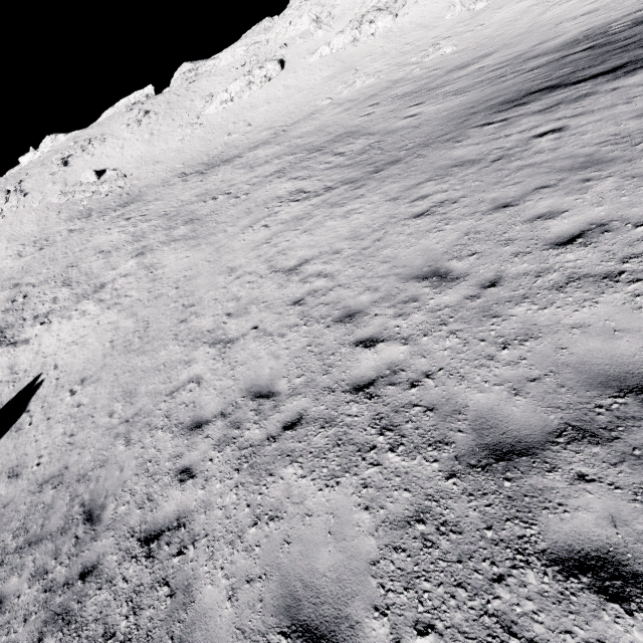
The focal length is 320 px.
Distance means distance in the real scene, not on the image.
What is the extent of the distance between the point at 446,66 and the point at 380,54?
13.2 m

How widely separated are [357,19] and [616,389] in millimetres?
55447

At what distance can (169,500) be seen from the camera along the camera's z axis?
224 inches

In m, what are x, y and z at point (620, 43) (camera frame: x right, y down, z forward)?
(12.76, -11.86, 13.73)

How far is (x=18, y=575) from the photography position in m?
6.30

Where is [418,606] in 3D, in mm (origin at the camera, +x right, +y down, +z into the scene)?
(859, 2523, 2848)

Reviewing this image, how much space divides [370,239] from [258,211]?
1035cm

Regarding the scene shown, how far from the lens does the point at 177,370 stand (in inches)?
381

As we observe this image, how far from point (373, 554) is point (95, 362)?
14337mm

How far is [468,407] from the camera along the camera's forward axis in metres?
4.10

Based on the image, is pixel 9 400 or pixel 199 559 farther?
pixel 9 400

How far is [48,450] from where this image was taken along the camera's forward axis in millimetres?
10031

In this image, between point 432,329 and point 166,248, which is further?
point 166,248

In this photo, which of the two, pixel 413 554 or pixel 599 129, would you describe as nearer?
pixel 413 554

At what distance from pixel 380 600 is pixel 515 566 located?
126 centimetres

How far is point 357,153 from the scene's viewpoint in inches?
692

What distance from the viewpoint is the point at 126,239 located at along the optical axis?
24781 millimetres

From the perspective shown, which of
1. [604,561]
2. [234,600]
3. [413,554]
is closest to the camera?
[604,561]

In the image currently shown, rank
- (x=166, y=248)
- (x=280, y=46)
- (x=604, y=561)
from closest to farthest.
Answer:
(x=604, y=561), (x=166, y=248), (x=280, y=46)

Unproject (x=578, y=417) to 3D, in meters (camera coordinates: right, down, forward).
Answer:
(2.71, 1.01, 3.40)

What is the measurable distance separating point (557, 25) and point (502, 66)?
7973mm

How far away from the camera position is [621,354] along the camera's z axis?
3672mm

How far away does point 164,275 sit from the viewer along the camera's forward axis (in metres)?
17.3
